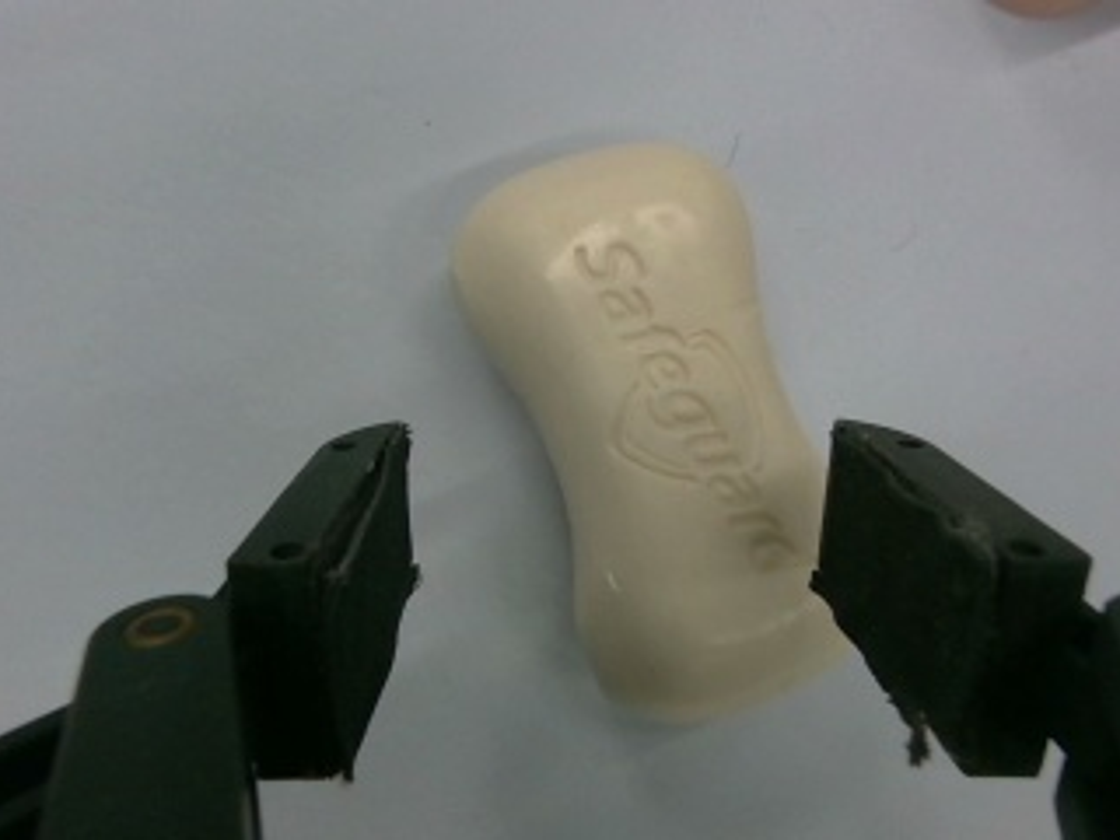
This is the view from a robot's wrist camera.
**Give me the width of the cream-coloured soap bar at (603, 243), please. Report lengths in mm.**
41

**The cream-coloured soap bar at (603, 243): how long? Report lengths in mm.**
94

